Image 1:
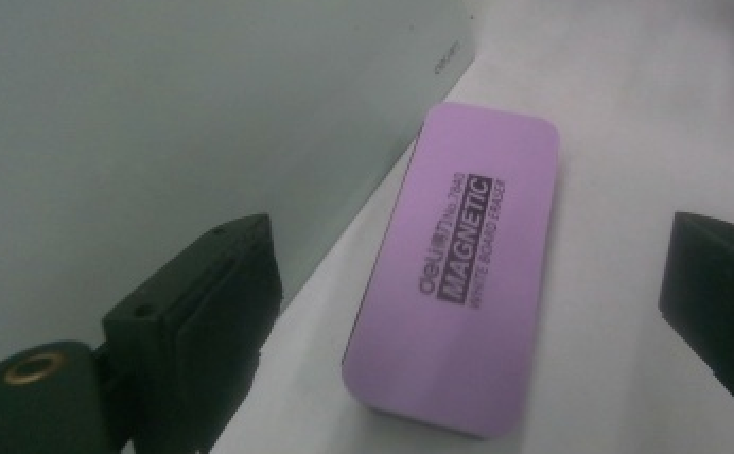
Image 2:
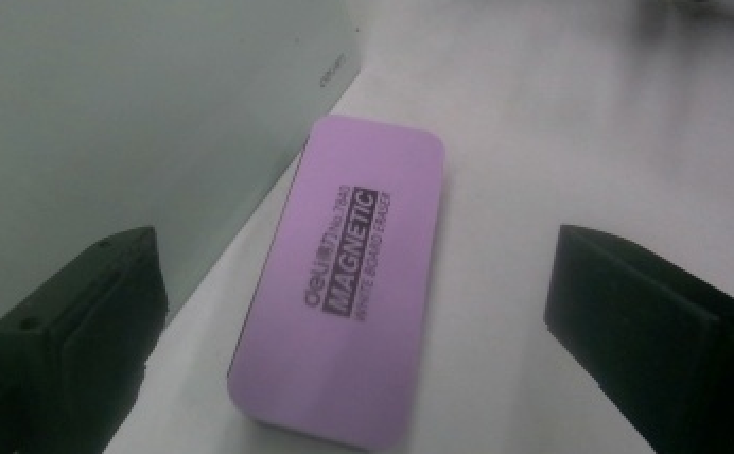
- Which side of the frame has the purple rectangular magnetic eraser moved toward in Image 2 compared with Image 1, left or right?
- left
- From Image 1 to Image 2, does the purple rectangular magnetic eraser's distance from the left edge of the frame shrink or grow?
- shrink
